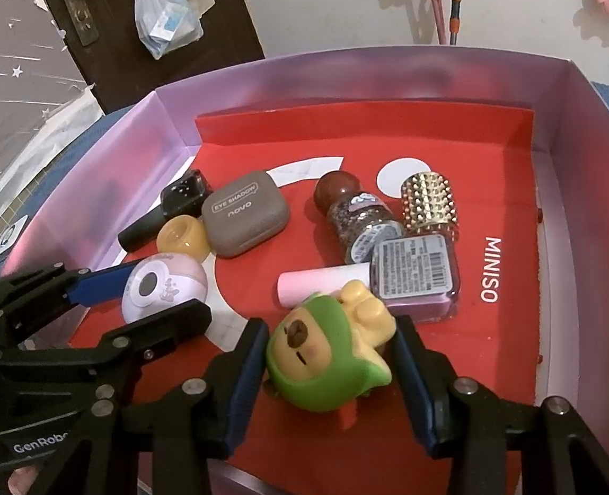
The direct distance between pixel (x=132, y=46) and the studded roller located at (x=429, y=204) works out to 100.0 cm.
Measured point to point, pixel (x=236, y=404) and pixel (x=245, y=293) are 9.1 cm apart.
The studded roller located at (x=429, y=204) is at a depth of 13.6 cm.
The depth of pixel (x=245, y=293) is 16.7 cm.
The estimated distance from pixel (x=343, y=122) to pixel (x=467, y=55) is 9.4 cm.
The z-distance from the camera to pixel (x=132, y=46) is 72.7 cm.
